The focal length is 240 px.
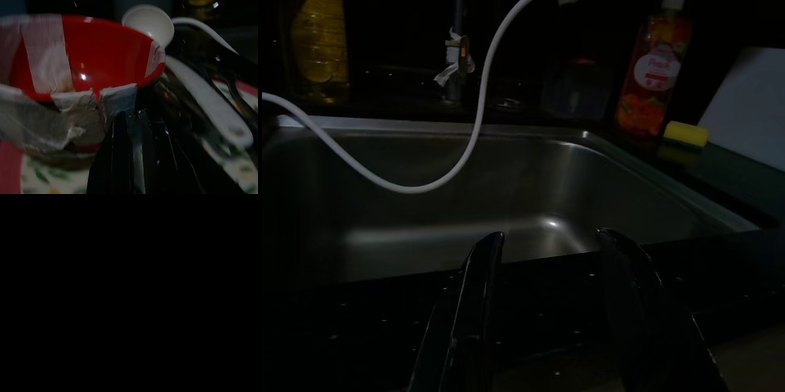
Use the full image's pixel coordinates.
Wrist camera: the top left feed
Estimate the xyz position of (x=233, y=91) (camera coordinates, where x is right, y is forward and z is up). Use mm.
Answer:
(89, 205, 5)

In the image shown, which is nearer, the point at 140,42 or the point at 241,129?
the point at 241,129

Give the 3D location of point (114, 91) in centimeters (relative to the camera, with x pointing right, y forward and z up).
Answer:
(-0.6, 10.2, 0.2)

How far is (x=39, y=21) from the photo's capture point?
6.87 inches

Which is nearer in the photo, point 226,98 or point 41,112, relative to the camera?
point 41,112

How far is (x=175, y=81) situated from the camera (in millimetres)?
188

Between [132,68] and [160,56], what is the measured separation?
1.51 inches

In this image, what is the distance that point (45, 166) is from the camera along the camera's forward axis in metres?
0.139

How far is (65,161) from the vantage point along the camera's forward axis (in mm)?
132

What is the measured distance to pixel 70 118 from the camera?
106 millimetres

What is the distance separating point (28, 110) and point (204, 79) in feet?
0.494

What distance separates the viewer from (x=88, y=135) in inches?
4.53

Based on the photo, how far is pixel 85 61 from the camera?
0.199 meters

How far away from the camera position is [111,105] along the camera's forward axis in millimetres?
105

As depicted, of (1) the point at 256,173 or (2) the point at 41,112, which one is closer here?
(2) the point at 41,112

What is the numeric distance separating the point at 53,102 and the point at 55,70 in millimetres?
98

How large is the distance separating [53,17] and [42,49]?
0.027m

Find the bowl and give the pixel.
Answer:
[61, 58]
